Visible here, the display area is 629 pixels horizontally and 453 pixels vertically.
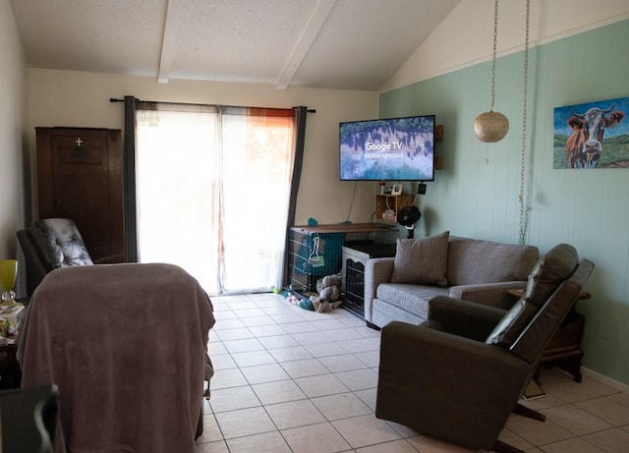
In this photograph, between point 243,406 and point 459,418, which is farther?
point 243,406

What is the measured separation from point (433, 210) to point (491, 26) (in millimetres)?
1793

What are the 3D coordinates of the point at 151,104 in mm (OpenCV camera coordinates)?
(-1682, -1260, 5246)

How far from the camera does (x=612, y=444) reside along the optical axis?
266 centimetres

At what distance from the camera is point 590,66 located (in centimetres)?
347

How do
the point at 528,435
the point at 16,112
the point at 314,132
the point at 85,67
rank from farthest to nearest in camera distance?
the point at 314,132, the point at 85,67, the point at 16,112, the point at 528,435

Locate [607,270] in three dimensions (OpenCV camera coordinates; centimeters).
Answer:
(197, 30, 340)

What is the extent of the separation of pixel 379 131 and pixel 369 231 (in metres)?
1.10

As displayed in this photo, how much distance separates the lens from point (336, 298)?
531 cm

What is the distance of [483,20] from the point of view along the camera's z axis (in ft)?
14.4

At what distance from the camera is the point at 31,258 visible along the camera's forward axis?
3693 millimetres

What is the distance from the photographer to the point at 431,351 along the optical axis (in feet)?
8.30

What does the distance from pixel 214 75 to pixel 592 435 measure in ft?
15.1

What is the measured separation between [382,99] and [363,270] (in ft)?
7.47

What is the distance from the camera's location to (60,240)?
13.6 feet

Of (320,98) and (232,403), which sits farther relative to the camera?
(320,98)

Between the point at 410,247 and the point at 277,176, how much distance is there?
201cm

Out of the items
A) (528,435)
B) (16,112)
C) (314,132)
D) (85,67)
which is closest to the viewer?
(528,435)

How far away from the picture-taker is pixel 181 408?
211 centimetres

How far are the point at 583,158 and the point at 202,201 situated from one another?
369 centimetres

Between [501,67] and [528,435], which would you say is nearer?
[528,435]

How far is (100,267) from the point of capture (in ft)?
6.74

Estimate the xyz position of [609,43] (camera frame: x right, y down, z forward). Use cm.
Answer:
(194, -120, 334)
